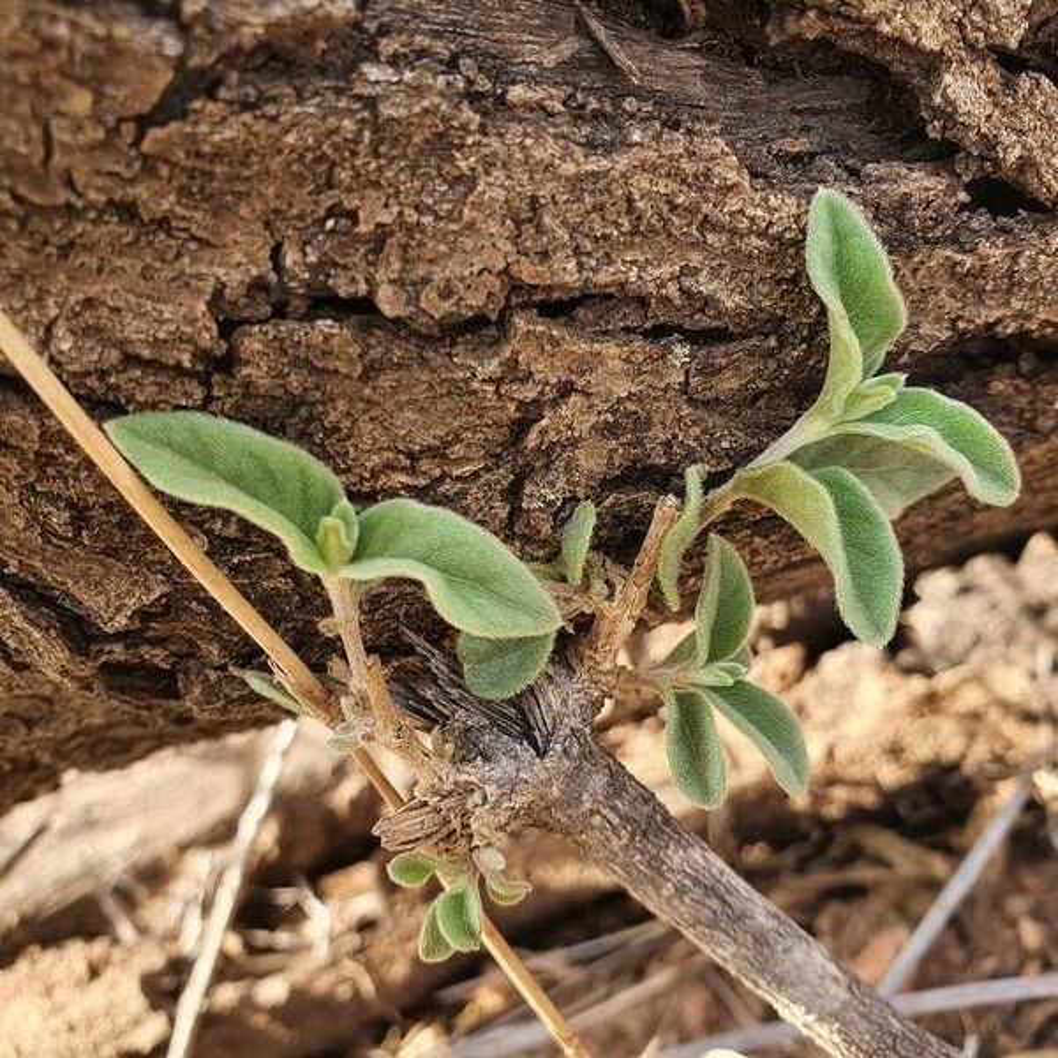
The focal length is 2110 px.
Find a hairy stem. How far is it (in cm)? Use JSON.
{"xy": [378, 692], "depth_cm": 26.3}
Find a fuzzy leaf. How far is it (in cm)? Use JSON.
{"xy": [235, 475], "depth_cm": 24.0}
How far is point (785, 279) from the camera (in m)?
0.267
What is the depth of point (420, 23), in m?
0.238
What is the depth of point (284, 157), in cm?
23.4
